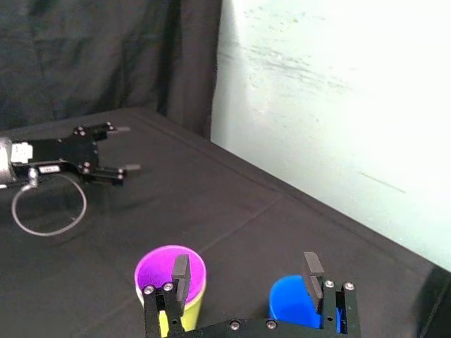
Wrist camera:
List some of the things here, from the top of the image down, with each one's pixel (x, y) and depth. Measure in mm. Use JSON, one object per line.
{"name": "yellow and purple cup", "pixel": [155, 268], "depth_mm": 276}
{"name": "blue cup", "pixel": [289, 300], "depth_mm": 286}

